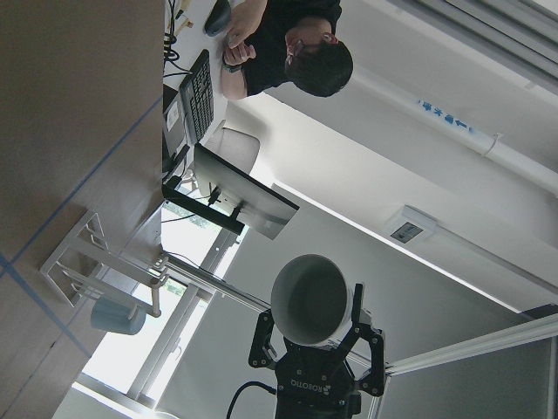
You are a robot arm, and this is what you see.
Judge whether the spot at <64, 264> lies more than 4.3 feet away from the camera. Format: JSON Answer: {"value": false}
Which is closer to the camera if you compare the spot at <311, 76> and the spot at <299, 162>? Format: JSON Answer: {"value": "spot at <311, 76>"}
From the camera, how far is the spot at <255, 151> in feet? Format: JSON Answer: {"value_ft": 8.4}
What's the depth to the spot at <464, 179> in feet? Format: JSON Answer: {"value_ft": 7.9}
How far is the spot at <410, 58> located from the spot at <464, 179> in feet? Format: JSON Answer: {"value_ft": 2.8}
